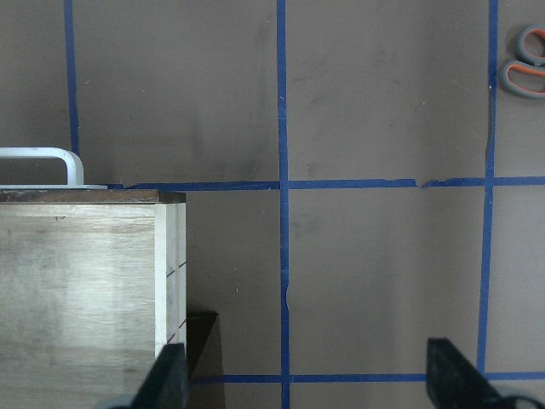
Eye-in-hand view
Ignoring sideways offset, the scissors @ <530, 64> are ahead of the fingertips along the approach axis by 11.7 in.
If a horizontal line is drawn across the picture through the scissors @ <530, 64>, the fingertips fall below it.
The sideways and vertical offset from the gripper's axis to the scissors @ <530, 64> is 10.6 in right and 7.3 in up.
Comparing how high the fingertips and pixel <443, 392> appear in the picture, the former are higher.
